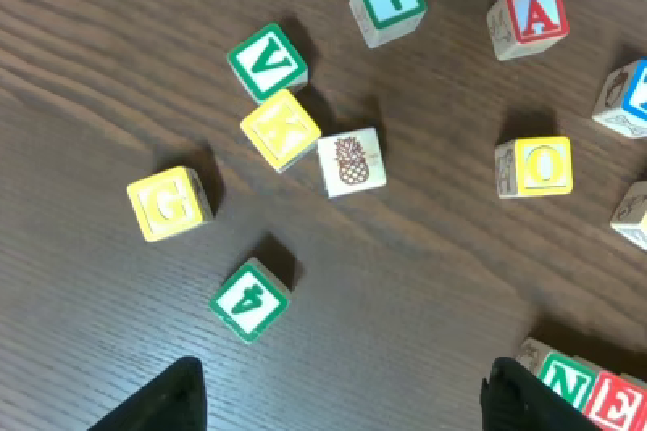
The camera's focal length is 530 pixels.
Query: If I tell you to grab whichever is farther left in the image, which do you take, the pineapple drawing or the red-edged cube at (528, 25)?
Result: the pineapple drawing
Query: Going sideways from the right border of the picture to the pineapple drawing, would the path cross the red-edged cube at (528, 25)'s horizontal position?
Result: yes
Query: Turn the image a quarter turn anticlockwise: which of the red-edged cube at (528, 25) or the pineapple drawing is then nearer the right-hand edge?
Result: the pineapple drawing
